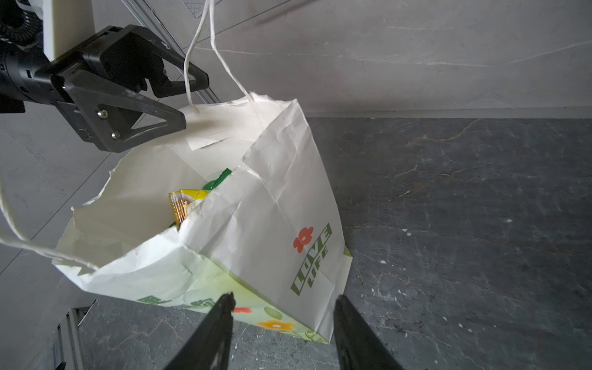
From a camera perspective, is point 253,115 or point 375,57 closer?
point 253,115

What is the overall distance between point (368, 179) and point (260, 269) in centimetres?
28.5

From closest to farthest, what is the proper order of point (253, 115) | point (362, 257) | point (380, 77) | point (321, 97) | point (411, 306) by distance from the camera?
point (253, 115) → point (411, 306) → point (362, 257) → point (380, 77) → point (321, 97)

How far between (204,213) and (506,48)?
1.403ft

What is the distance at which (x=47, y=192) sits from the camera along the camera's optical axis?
510 millimetres

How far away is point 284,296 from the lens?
16.9 cm

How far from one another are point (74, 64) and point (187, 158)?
0.126 m

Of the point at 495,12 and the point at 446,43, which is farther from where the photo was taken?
the point at 446,43

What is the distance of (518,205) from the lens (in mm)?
253

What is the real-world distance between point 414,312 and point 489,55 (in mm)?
347

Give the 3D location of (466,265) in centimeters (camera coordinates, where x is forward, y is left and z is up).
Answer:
(24.6, -21.9, -8.9)

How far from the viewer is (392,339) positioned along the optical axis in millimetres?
243

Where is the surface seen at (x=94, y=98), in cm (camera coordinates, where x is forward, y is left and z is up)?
(16.1, 14.7, 6.3)

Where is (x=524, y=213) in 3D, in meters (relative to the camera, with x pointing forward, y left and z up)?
(0.246, -0.286, -0.032)

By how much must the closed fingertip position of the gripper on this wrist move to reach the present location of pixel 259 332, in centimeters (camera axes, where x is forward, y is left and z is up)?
(22.0, 3.5, -16.0)

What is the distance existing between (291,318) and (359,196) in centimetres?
23.1

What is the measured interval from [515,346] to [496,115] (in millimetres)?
296

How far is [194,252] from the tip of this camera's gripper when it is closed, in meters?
0.052

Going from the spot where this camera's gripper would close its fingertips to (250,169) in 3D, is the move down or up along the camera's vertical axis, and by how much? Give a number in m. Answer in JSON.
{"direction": "up", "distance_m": 0.060}

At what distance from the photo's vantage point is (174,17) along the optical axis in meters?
0.554

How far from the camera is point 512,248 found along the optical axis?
23.5 cm

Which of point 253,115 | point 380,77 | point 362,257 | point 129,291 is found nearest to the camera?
point 129,291

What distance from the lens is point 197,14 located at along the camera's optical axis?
1.660 feet

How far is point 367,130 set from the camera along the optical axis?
0.423 metres

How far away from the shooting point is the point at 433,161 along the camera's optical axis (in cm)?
32.8

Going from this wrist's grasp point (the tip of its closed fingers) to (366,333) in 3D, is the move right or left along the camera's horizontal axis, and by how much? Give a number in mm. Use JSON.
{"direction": "right", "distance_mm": 28}

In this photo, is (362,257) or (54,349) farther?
(54,349)
